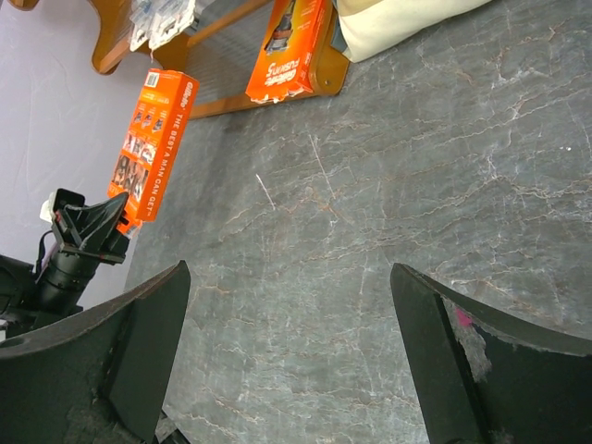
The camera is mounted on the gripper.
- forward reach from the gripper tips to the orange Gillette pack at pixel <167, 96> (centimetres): 30
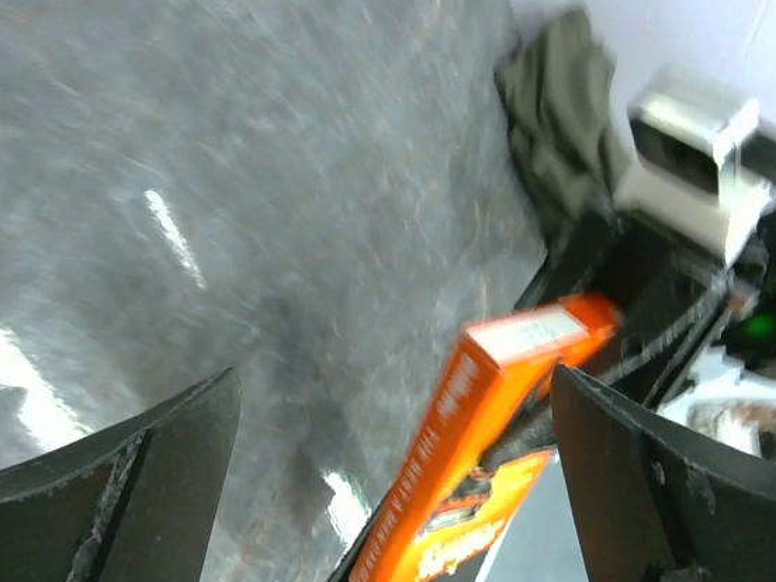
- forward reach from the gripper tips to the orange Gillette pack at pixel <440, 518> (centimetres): 1
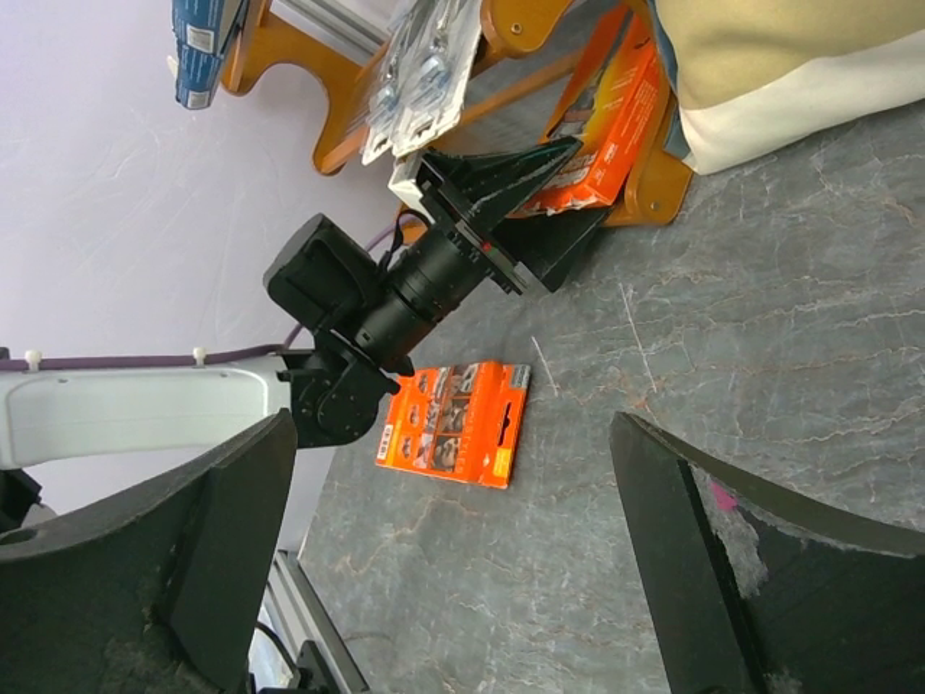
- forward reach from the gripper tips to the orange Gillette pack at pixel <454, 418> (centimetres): 18
